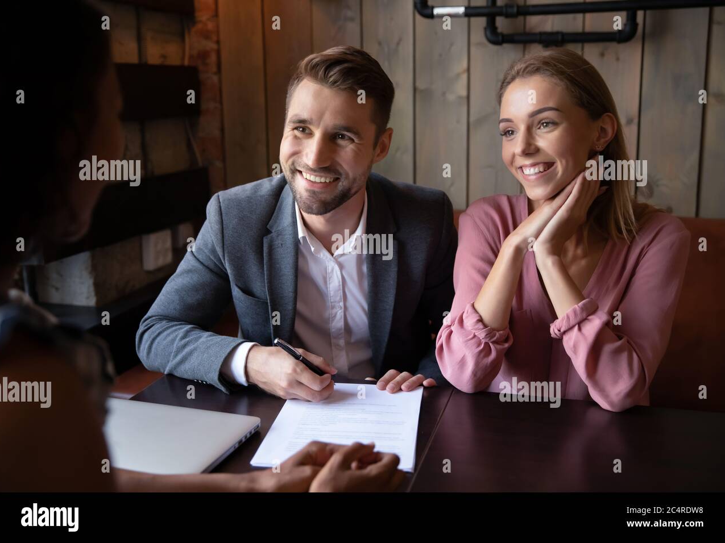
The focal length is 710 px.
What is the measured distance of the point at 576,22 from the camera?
2.20 metres

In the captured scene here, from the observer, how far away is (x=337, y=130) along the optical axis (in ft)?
5.02

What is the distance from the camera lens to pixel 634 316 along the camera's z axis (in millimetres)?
1328

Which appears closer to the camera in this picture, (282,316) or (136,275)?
(282,316)

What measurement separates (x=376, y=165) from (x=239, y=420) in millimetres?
1549

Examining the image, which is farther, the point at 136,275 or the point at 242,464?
the point at 136,275

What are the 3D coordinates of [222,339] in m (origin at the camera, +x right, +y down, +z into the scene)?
(-0.27, 0.13, 1.38)

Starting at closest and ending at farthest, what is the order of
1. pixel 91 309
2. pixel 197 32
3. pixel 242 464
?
pixel 242 464
pixel 91 309
pixel 197 32

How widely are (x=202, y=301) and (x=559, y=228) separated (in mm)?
773

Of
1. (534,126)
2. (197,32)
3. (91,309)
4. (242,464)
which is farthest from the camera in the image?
(197,32)

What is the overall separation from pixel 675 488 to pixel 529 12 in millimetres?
1590

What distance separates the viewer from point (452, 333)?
4.59ft

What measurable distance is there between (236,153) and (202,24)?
1.55 ft

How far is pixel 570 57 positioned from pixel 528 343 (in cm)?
59

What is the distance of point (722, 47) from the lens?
82.0 inches

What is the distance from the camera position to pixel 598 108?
145 centimetres

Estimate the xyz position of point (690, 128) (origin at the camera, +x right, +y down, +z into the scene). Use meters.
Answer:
(0.99, -0.43, 2.15)

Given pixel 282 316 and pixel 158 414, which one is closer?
pixel 158 414

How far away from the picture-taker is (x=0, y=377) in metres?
0.52

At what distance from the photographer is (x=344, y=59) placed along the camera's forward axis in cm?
154

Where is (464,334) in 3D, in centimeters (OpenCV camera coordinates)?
(19, 12, 137)

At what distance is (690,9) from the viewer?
2.10 meters

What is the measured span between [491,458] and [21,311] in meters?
0.70
